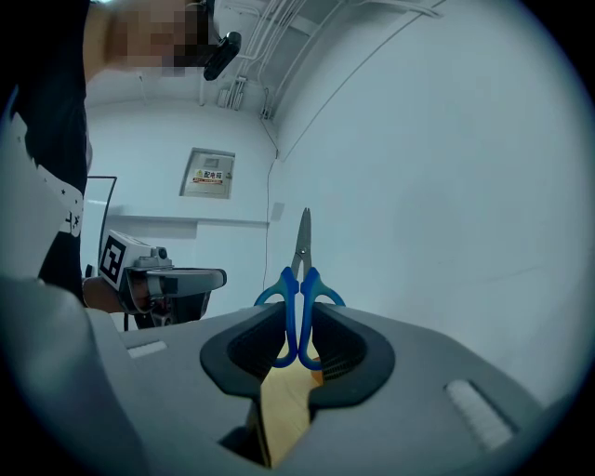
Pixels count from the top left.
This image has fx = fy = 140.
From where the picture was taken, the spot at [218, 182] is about 47.6 in away.
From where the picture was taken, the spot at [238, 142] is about 53.0 in away.
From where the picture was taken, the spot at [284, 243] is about 49.0 in away.
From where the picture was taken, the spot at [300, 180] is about 41.7 in away.
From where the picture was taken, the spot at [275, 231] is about 54.6 in away.
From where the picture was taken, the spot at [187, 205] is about 40.2 in away.
